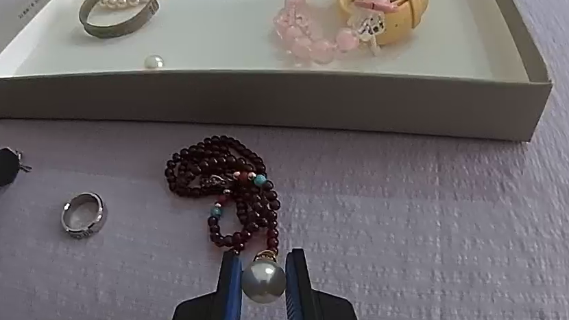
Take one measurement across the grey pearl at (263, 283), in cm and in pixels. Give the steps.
Real size ≈ 1.3 cm
Edge pixels: (263, 259), (263, 303)
Size in the image = 303 - 259 = 44 px
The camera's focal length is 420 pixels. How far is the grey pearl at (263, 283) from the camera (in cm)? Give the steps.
Distance = focal length × real size / size in the image = 420 × 1.3 / 44 = 12.4 cm
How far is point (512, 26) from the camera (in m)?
0.19
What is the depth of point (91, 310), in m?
0.15
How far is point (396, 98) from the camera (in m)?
0.17
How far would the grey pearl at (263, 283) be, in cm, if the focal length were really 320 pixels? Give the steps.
Distance = focal length × real size / size in the image = 320 × 1.3 / 44 = 9.5 cm
